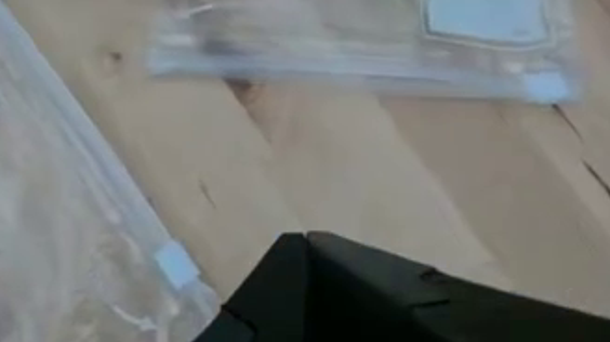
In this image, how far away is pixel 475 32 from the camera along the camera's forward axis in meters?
0.24

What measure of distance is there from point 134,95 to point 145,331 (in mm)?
83

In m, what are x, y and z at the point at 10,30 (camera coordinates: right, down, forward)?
(-0.109, -0.052, 0.212)

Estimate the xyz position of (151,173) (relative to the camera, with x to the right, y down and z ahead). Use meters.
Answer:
(-0.055, 0.001, 0.210)

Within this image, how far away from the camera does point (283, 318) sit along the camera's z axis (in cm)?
7.1

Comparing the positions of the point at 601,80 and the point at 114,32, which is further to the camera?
the point at 601,80

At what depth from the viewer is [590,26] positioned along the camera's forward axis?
25.5 centimetres

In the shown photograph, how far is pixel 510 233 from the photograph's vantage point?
0.750ft

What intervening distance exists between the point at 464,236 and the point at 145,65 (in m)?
0.13

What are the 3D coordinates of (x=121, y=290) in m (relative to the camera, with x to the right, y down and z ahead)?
(-0.062, 0.040, 0.200)

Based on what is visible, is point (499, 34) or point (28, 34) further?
point (499, 34)

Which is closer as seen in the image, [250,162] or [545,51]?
[250,162]

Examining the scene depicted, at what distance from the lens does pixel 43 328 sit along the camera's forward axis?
193mm

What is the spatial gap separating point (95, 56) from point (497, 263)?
0.539ft

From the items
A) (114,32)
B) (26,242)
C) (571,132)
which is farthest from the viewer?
(571,132)

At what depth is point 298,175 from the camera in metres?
0.22

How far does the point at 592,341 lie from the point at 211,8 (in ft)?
0.65

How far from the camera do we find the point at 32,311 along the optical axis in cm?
19.4

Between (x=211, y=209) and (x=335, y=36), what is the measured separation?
0.08 metres

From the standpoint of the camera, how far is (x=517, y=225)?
230 millimetres

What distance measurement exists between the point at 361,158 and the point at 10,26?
0.456 ft

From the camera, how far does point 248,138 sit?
219 mm

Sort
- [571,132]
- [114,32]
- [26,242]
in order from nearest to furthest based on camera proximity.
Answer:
1. [26,242]
2. [114,32]
3. [571,132]
